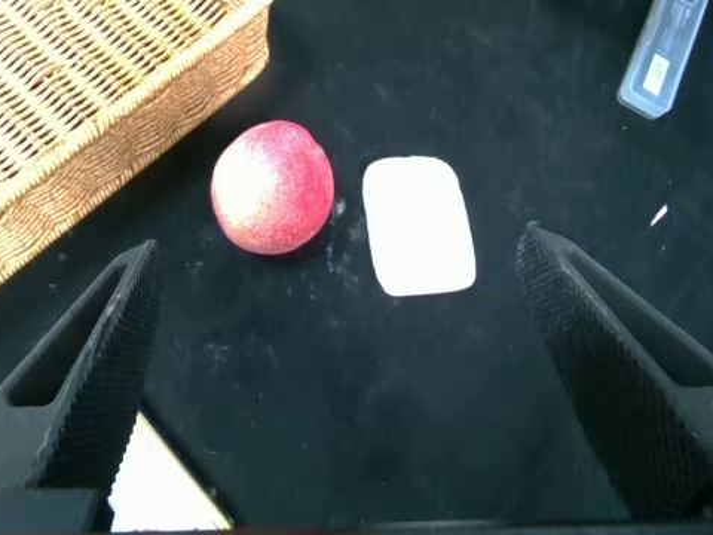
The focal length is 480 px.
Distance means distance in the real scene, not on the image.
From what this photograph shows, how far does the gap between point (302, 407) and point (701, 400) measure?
0.222 meters

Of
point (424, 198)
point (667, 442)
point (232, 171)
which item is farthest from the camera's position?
point (424, 198)

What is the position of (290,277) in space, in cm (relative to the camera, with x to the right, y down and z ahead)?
(-4.1, 0.6, 29.1)

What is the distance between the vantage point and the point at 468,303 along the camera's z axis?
315mm

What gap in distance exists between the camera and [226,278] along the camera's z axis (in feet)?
0.923

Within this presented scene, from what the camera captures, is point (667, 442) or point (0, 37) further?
point (0, 37)

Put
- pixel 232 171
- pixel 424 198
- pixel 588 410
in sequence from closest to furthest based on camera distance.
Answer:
1. pixel 588 410
2. pixel 232 171
3. pixel 424 198

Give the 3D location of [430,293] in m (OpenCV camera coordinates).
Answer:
(0.044, 0.016, 0.302)

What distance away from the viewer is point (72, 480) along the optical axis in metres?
0.069

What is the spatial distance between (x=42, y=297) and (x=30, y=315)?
0.038 ft

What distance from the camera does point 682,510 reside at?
76mm

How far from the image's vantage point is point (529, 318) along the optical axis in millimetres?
324

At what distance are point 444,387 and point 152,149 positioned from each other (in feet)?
0.747

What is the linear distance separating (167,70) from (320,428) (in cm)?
21.1

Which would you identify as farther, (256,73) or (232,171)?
(256,73)

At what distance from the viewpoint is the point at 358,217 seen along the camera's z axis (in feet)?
1.020

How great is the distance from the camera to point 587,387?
10.0 centimetres

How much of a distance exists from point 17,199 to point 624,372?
235 millimetres

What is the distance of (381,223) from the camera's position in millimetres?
303

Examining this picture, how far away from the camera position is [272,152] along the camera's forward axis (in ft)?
0.765

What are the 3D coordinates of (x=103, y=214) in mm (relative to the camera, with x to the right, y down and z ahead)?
(-152, -32, 273)

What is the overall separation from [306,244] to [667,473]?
0.779 ft

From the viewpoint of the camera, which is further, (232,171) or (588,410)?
(232,171)
